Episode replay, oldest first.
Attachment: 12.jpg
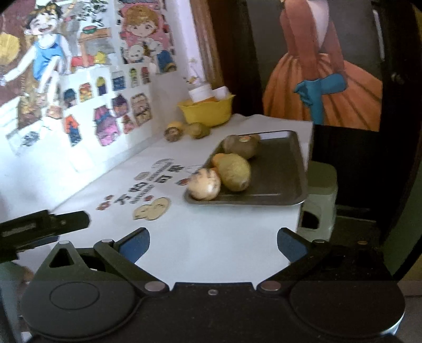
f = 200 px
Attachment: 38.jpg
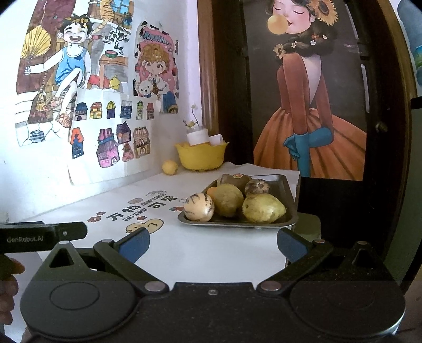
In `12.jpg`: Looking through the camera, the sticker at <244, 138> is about 41cm away.
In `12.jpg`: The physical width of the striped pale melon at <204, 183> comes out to 5cm.
